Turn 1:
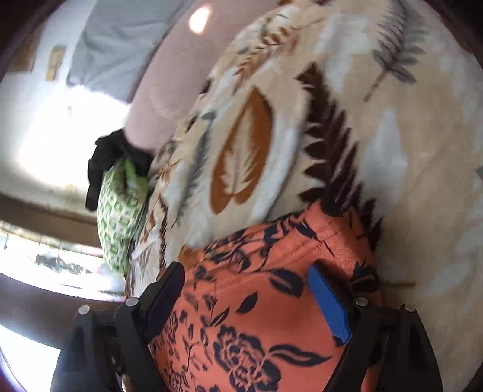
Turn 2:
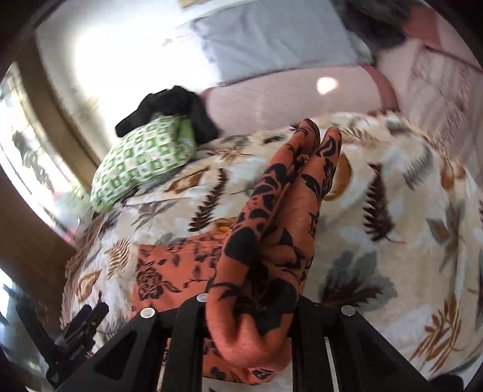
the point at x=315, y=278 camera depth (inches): 10
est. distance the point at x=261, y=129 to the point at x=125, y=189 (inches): 21
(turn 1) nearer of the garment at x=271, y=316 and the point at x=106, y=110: garment at x=271, y=316
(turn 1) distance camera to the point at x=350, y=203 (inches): 4
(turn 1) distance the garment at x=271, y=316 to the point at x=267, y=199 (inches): 4
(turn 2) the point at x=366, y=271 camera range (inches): 9
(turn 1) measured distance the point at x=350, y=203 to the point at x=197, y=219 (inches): 9
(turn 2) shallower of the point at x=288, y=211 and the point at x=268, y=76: point at x=288, y=211
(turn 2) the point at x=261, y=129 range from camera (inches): 22
